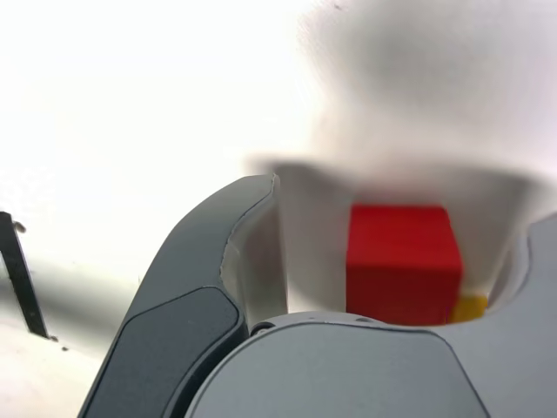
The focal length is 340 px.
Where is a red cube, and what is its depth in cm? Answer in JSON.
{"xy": [403, 256], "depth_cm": 12.2}
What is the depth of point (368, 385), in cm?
5.1
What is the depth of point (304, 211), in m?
0.165
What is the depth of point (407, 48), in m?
0.117
